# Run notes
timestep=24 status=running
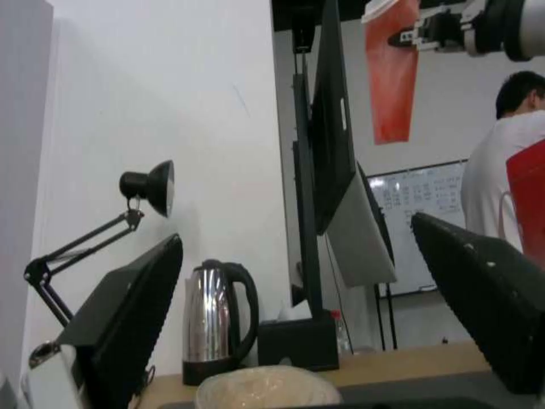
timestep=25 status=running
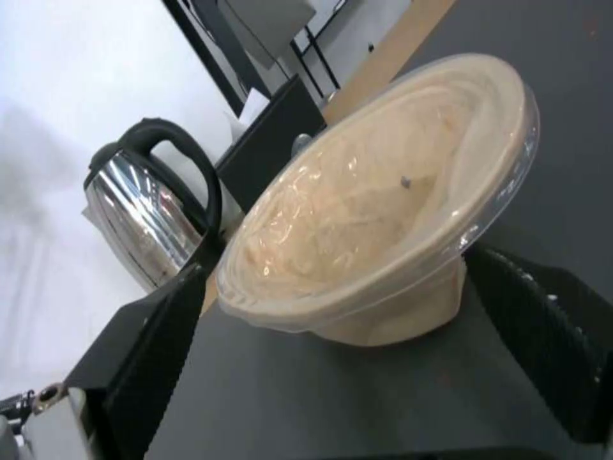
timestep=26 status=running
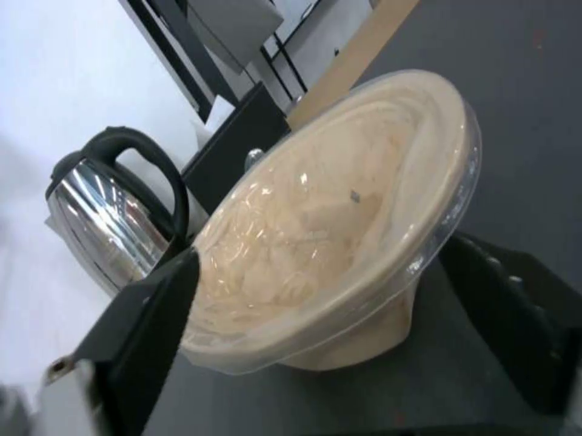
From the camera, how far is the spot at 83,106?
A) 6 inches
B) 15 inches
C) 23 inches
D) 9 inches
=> C)
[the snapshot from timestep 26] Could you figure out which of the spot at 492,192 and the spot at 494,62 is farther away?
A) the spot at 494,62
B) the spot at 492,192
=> A)
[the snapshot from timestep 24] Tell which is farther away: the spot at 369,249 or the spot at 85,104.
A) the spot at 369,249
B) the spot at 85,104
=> A)
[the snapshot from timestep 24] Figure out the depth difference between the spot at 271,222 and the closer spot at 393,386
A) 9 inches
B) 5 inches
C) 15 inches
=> C)
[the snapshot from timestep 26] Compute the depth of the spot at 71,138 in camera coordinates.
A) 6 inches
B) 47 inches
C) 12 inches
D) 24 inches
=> D)
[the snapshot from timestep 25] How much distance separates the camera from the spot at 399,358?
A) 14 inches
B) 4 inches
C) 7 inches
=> C)
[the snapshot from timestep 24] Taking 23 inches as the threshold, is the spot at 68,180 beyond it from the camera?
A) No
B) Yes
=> B)
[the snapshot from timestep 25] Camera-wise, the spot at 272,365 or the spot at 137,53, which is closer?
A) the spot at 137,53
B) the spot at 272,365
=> B)
